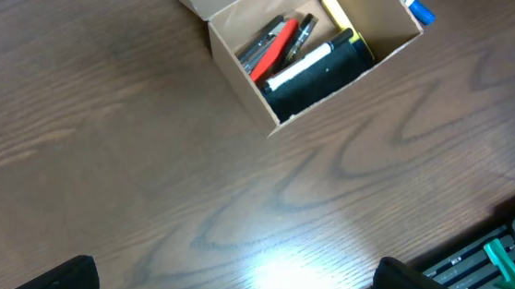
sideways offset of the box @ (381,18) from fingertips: Right by 17.4 cm
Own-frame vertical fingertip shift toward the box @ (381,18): Up
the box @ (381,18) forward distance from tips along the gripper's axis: 31.9 cm
